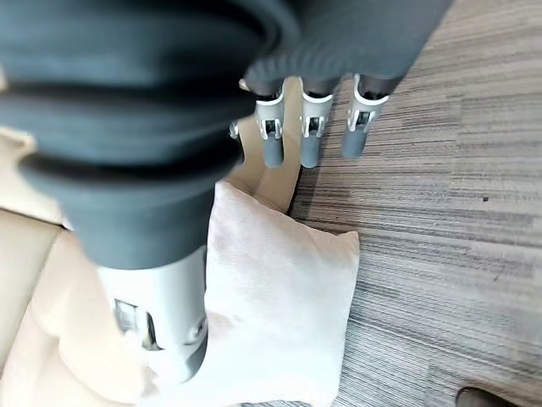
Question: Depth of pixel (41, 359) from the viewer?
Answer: around 654 millimetres

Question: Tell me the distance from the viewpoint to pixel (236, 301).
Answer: around 439 millimetres

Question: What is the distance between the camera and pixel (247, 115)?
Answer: around 74 millimetres

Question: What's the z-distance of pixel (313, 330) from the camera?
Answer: around 520 millimetres

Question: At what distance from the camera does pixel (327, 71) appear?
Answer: around 80 millimetres

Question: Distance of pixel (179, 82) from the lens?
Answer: around 48 millimetres

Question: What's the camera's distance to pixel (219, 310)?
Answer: around 437 millimetres

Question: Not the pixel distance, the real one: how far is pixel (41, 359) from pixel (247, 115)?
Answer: around 874 millimetres

